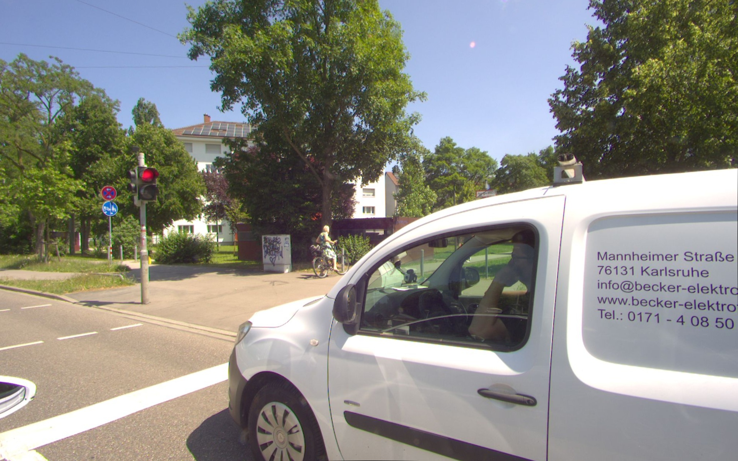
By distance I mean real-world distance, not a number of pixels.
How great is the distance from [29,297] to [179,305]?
193 inches

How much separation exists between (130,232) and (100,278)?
16.6 meters

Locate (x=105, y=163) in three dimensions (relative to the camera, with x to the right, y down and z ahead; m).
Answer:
(-22.18, -5.99, 31.64)

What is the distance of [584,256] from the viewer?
1526 mm

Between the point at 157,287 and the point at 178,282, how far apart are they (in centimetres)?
106

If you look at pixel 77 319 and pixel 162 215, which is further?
pixel 162 215

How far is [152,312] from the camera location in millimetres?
7724

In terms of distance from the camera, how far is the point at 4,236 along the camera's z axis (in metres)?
32.8

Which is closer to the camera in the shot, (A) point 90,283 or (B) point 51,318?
(B) point 51,318

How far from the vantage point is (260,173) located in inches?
627

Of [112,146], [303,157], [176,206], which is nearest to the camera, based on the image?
[303,157]

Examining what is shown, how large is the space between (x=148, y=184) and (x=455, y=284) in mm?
7898

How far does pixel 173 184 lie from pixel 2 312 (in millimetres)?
23424

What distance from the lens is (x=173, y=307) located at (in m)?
8.14

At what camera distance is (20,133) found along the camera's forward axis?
82.8ft

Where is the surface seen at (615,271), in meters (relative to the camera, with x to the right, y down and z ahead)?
(0.94, 0.13, 1.43)

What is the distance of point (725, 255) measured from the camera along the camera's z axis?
1319 millimetres

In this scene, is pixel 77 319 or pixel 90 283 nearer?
pixel 77 319

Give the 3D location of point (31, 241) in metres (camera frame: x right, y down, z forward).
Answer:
(-30.83, 0.34, 34.42)

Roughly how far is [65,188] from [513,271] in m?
22.6

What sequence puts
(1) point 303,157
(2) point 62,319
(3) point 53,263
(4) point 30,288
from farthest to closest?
(3) point 53,263 → (1) point 303,157 → (4) point 30,288 → (2) point 62,319

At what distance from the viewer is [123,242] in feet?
83.4

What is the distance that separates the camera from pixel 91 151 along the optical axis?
32.4m
